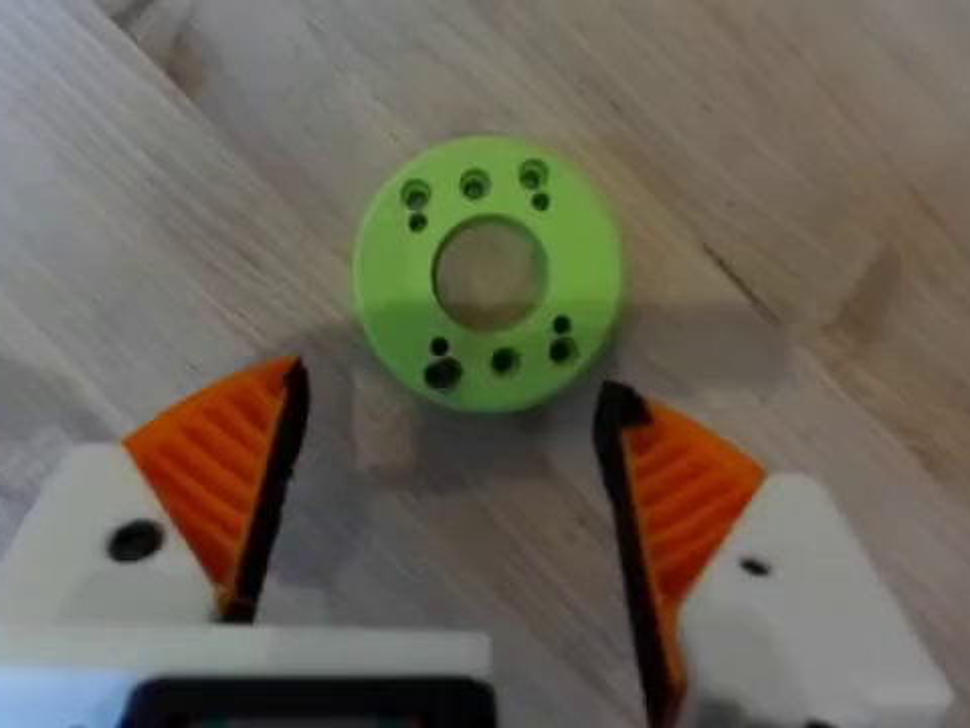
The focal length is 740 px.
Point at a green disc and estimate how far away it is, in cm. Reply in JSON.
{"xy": [483, 178], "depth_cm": 24.0}
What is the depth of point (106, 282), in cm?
25.3
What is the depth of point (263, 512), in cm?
16.7
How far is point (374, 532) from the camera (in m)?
0.26
